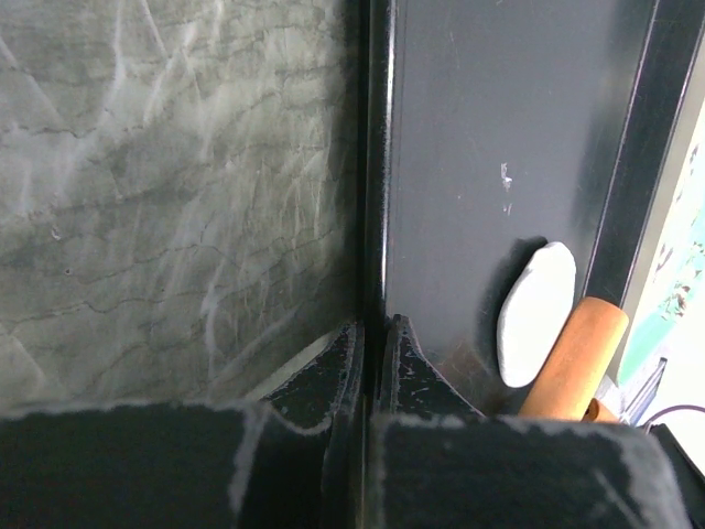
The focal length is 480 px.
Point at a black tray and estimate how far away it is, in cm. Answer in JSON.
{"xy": [524, 90], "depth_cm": 19.3}
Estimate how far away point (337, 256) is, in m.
0.14
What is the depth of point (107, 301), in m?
0.10
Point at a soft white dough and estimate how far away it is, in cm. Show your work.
Location: (538, 305)
Endpoints: (501, 376), (567, 249)
Size in the image = sqrt((567 - 501)^2 + (376 - 249)^2) = 143 px
Real size ≈ 7.9 cm
Depth = focal length * real size / size in the image = 480 * 7.9 / 143 = 26.5 cm
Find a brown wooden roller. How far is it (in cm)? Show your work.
Location: (576, 364)
Endpoints: (550, 351), (601, 377)
Size in the image = sqrt((601 - 550)^2 + (377 - 351)^2) = 57 px
Real size ≈ 3.5 cm
Depth = focal length * real size / size in the image = 480 * 3.5 / 57 = 29.5 cm
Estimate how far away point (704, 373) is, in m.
0.76
